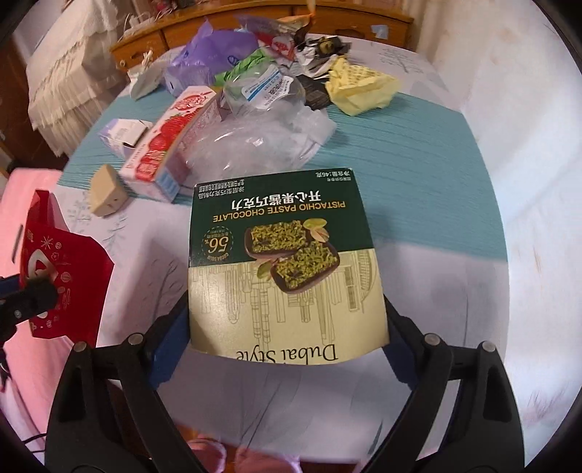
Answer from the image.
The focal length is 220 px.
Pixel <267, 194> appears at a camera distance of 11 centimeters.
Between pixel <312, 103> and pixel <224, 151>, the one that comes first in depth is pixel <224, 151>.
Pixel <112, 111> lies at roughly 30 centimeters from the camera.
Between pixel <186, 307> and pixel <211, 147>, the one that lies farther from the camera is pixel <211, 147>.
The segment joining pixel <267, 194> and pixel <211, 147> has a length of 12 centimeters.
